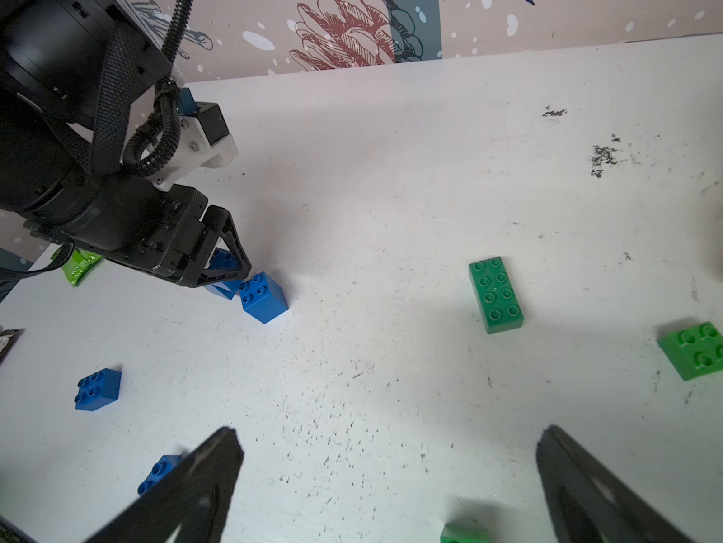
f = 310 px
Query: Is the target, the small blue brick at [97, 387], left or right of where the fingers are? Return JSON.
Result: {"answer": "left"}
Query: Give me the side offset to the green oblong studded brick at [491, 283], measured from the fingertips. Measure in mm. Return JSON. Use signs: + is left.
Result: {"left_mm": -95}
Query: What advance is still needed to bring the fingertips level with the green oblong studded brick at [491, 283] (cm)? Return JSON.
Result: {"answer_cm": 19.0}
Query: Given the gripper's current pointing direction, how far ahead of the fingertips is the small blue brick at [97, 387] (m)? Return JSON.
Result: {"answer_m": 0.179}
